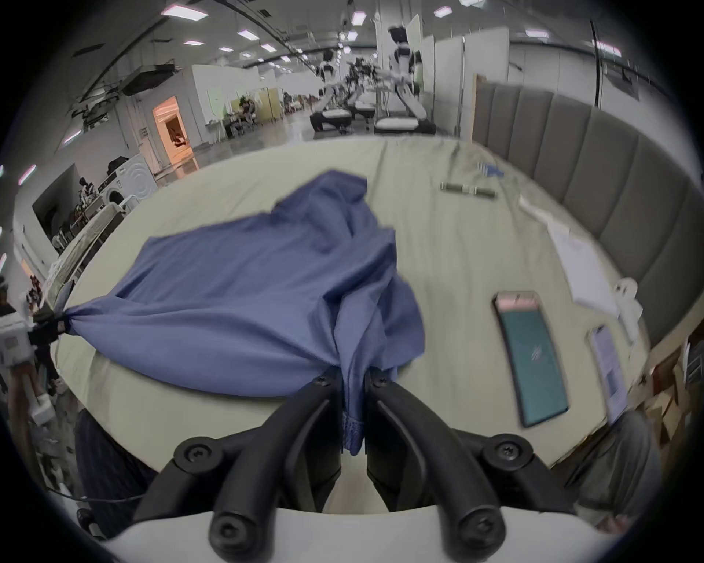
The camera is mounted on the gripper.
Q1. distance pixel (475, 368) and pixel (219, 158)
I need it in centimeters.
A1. 480.1 centimeters

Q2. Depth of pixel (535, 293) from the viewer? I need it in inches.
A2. 8.6 inches

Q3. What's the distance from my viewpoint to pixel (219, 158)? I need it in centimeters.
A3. 315.0 centimeters

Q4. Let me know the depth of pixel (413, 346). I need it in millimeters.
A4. 174 millimeters

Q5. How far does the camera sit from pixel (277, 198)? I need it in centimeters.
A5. 42.4 centimeters

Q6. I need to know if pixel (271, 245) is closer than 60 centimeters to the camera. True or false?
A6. true

